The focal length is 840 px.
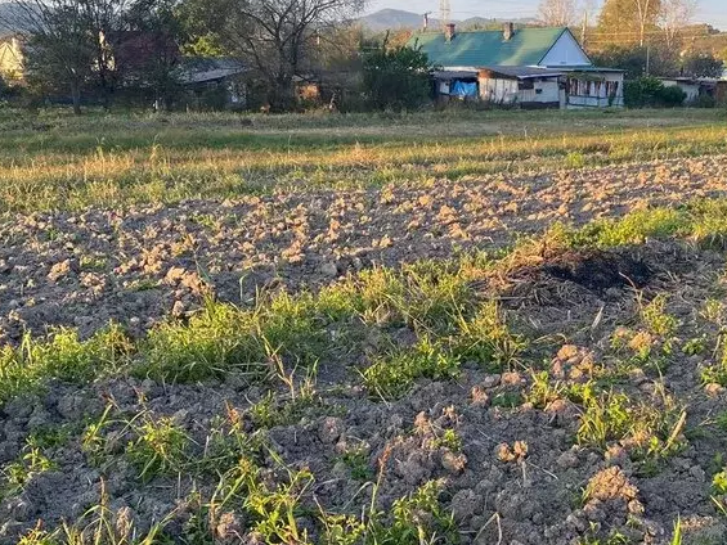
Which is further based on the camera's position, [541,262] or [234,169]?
[234,169]

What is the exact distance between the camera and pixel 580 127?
26.6m

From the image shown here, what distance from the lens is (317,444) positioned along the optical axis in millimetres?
4004

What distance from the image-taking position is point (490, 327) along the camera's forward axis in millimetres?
5179

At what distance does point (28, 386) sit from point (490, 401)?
7.91 feet

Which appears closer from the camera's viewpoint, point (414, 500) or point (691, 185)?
point (414, 500)

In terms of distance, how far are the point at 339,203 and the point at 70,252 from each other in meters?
3.47

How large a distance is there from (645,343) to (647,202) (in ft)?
16.5

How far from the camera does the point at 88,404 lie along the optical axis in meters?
4.44

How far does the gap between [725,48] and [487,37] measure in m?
21.7

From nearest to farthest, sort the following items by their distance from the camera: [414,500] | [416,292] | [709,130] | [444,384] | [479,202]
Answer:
[414,500], [444,384], [416,292], [479,202], [709,130]

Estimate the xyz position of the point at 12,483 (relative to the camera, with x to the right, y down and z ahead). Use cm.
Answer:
(-150, 91, 370)

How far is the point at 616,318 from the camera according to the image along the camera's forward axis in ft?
18.8

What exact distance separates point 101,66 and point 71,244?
107ft

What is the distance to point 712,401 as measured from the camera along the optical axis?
14.2 feet

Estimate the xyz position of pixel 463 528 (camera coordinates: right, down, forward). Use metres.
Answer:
(0.40, 1.04, 3.32)

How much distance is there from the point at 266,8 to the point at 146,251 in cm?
3460

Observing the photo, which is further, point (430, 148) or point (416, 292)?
point (430, 148)

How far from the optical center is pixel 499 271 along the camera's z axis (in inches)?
246

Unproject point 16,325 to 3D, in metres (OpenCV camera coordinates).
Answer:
(-2.26, 0.36, 5.75)

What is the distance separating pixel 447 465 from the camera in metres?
3.71

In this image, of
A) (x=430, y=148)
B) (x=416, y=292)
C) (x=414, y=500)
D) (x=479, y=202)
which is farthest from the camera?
(x=430, y=148)

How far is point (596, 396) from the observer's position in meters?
4.30
